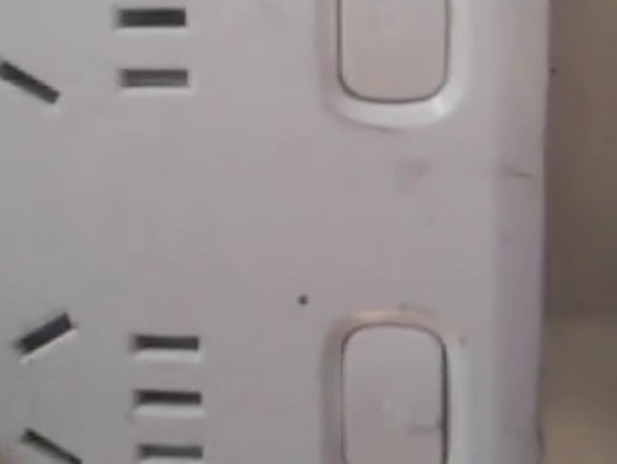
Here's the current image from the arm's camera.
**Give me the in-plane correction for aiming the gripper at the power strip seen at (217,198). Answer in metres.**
Translate 0.011 metres left and 0.032 metres up.

